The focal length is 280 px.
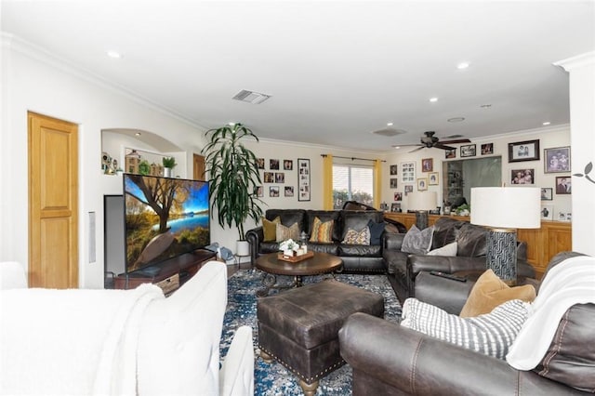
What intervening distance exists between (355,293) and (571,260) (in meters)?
1.33

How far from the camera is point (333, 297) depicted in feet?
7.00

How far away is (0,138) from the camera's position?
1898mm

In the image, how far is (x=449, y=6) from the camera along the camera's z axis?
5.40 ft

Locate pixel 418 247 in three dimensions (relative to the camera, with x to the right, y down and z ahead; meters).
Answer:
(1.61, 0.66, 3.68)

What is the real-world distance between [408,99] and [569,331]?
118 inches

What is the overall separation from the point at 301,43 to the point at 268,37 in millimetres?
248

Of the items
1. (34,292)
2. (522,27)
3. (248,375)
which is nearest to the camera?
(34,292)

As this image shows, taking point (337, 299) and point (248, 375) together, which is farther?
point (337, 299)

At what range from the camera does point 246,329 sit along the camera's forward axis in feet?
4.72

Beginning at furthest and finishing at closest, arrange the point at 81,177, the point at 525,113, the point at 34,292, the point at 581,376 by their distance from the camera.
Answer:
1. the point at 525,113
2. the point at 81,177
3. the point at 581,376
4. the point at 34,292

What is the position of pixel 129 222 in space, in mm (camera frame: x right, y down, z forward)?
(-1590, 233, 2635)

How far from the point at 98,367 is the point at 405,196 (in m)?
7.18

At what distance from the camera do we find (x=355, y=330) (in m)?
1.25

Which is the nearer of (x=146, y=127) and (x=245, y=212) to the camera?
(x=146, y=127)

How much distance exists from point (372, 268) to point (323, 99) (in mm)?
2530

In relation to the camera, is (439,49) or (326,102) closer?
(439,49)

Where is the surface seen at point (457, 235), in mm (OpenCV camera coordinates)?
(1894, 445, 3283)

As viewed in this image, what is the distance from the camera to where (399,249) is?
4.11m

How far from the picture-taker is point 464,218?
5.36m

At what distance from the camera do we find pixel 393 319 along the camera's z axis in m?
2.76

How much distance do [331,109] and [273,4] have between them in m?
2.16

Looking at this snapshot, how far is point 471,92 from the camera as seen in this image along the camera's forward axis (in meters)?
3.09
